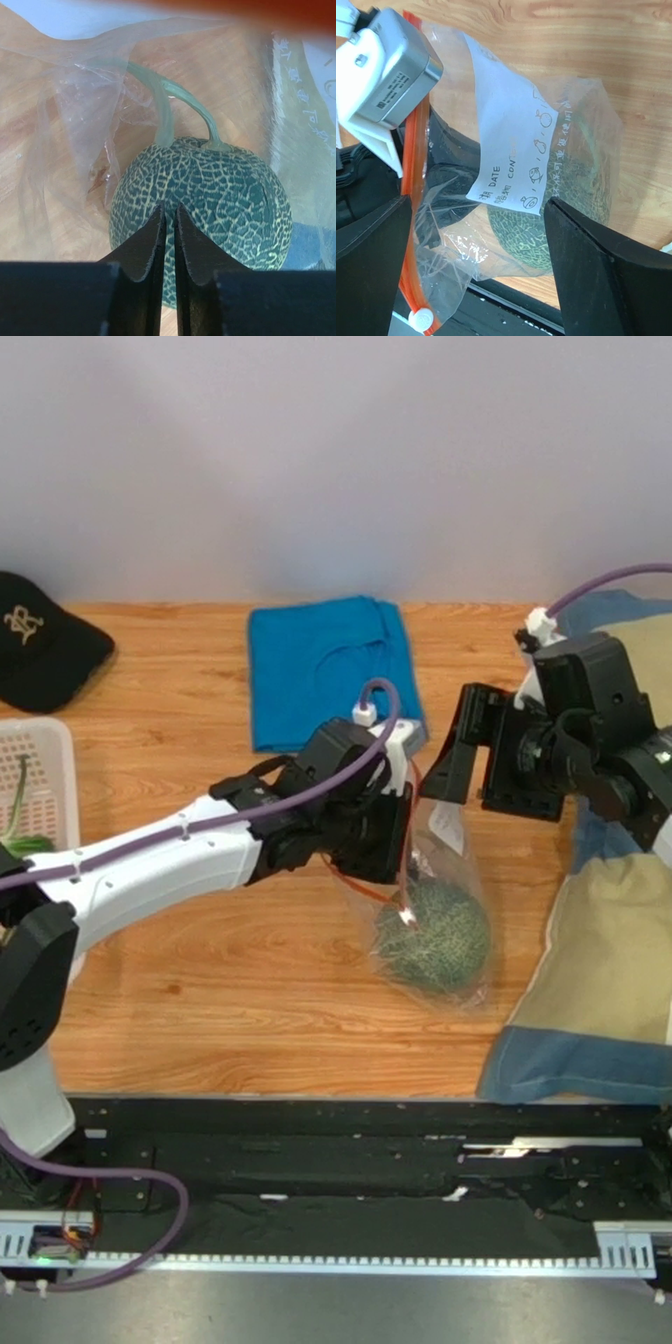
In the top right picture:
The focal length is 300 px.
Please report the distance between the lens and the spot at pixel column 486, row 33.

37.5 cm

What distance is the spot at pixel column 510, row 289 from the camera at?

43.6 cm

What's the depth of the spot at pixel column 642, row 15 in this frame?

30.6 cm

